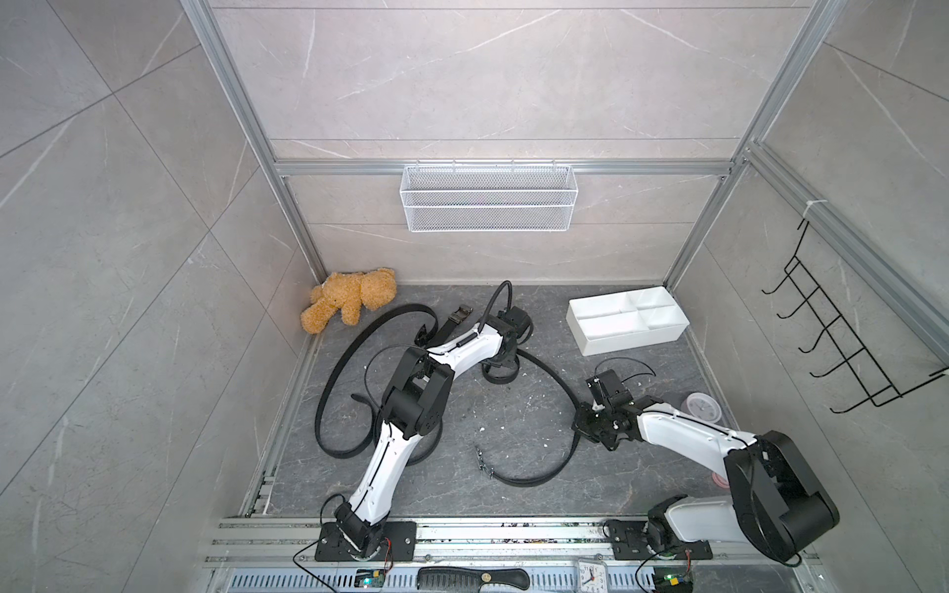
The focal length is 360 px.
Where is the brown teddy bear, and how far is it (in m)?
(372, 289), 1.081 m
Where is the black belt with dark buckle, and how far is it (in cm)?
(431, 337), 107.3 cm
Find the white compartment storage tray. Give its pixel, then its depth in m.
(605, 323), 1.080 m
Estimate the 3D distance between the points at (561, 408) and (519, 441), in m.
0.142
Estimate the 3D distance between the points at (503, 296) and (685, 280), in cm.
62.5
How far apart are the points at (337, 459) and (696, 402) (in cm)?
91.4
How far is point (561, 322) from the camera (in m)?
1.134
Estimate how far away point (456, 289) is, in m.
1.225
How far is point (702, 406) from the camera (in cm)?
92.8
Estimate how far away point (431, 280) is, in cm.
126.8
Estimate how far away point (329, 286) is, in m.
1.085
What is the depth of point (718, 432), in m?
0.516
